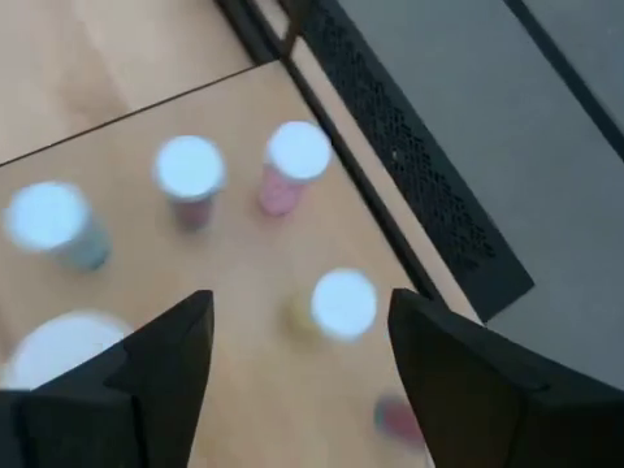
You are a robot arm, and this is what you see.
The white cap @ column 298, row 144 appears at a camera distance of 18 cm.
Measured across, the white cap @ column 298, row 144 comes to 3 cm.
